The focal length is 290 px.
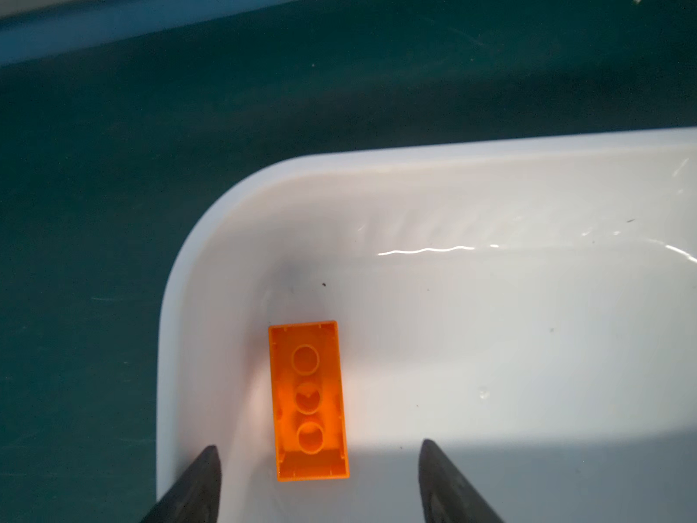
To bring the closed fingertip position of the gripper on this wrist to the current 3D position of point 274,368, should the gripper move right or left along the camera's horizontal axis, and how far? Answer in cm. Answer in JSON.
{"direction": "left", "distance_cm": 2.1}

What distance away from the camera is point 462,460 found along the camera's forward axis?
0.14 metres

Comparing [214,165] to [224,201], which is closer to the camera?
[224,201]

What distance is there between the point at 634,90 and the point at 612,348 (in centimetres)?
12.0

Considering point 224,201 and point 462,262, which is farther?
point 462,262

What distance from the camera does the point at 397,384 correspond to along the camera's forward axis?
0.14 meters

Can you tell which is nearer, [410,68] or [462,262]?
[462,262]

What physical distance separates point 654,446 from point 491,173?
0.15 metres

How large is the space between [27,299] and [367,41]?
0.730 feet

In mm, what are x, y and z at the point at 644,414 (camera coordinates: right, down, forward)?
(135, 66, 145)

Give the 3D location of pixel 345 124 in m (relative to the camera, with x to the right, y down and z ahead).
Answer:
(-0.003, -0.066, 0.159)

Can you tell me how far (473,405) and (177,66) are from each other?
0.739 feet

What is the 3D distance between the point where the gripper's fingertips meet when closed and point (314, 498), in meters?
0.06

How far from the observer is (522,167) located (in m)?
0.10

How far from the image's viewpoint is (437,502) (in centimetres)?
7.4

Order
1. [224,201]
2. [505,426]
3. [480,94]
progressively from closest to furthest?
[224,201], [505,426], [480,94]

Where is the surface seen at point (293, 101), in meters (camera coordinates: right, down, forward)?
(-0.030, -0.079, 0.160)

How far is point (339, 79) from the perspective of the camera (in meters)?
0.16

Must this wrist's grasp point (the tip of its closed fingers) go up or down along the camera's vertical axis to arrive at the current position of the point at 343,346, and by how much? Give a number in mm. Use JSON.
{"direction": "up", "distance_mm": 20}

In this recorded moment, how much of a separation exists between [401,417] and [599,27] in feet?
0.68

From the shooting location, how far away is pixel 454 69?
0.17 metres

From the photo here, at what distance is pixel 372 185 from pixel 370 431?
0.338 feet

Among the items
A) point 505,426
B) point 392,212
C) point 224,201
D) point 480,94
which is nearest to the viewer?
point 224,201

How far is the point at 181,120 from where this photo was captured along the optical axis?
15.6 centimetres

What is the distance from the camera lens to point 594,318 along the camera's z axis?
0.15 m

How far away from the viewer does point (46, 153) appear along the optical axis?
149 mm

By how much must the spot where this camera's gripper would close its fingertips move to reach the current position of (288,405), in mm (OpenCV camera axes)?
(-15, 0, 30)
